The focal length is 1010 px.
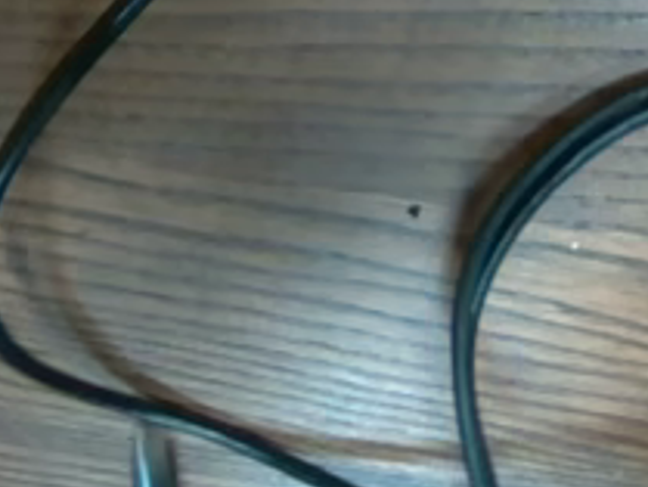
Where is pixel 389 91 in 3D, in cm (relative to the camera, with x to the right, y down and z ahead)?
(1.4, -3.2, 21.1)

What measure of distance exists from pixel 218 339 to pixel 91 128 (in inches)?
2.28

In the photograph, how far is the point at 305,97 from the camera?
0.21 meters

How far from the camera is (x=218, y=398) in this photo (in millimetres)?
246

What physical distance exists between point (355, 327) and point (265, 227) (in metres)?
0.03

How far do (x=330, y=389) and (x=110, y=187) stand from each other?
0.07 m

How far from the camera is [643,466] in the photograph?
25.0 cm

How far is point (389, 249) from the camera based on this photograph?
227mm

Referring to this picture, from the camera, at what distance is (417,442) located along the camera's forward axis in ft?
0.82

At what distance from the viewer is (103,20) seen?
206 mm

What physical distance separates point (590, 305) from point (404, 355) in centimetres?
4.4

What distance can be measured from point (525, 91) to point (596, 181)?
0.086ft

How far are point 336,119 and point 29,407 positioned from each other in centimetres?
10.6

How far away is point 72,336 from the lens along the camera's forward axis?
0.24 m

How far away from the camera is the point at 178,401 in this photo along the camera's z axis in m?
0.25

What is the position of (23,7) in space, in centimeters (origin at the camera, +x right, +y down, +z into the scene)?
(-6.2, -4.9, 20.7)

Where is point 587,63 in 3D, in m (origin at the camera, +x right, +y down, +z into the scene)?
(0.055, -0.037, 0.207)

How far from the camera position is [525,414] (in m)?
0.24
